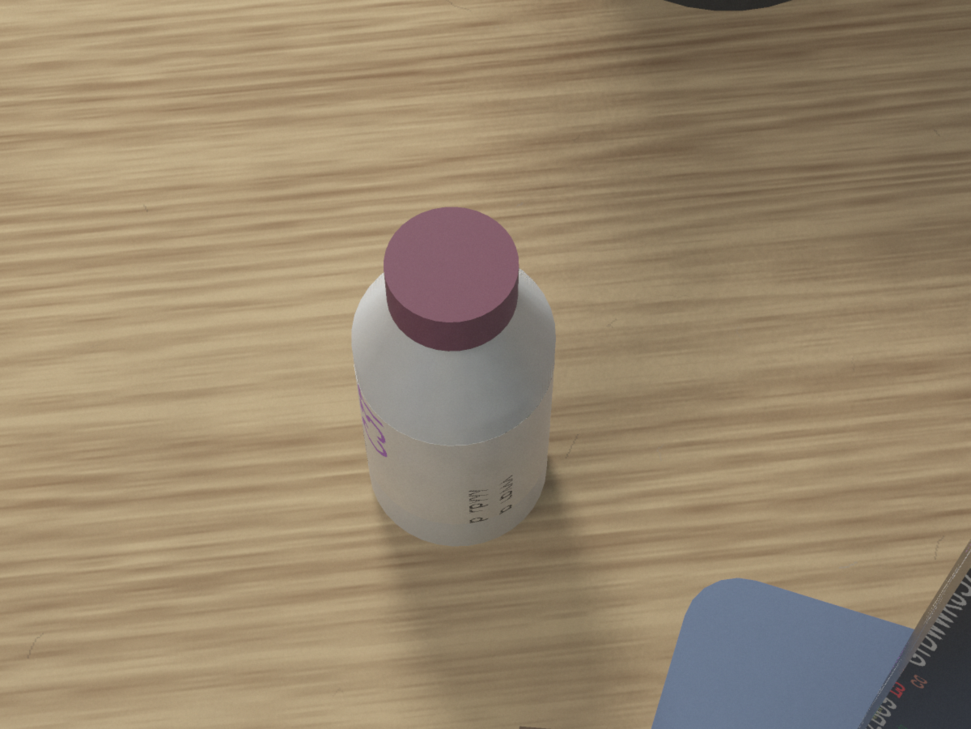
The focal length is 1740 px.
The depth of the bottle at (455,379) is 0.395 m.
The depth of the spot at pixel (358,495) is 0.472 m.
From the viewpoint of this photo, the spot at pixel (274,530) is 0.467 m away.
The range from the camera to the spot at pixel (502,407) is 0.402 m.
